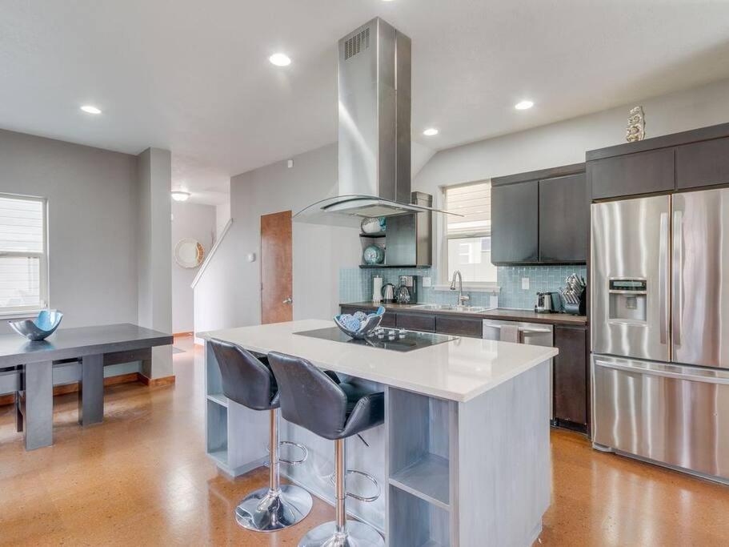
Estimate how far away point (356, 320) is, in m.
2.438
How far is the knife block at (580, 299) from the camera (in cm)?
353.1
